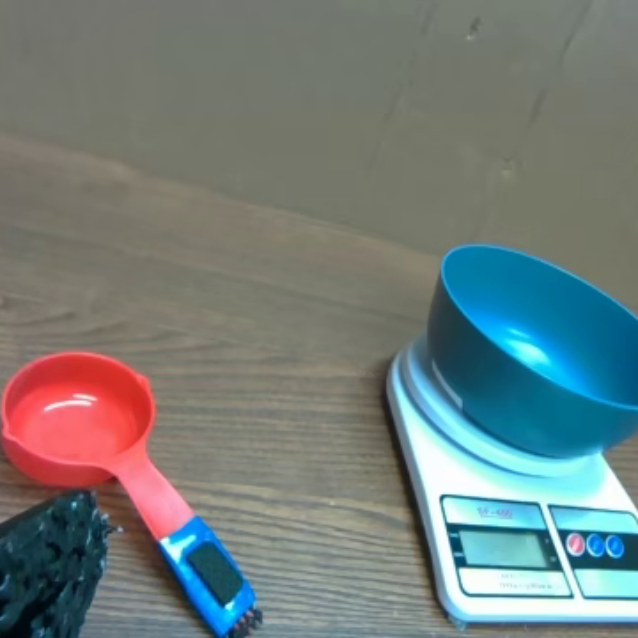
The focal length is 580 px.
Query: If someone wants the gripper to back off from the red scoop at (x=78, y=408), which way, left or right, should they move it in the camera's view?
Result: Right
Query: For the red scoop at (x=78, y=408) to come late in a sideways sweep across the picture, which side should the sweep start on, right or left?
Result: Right
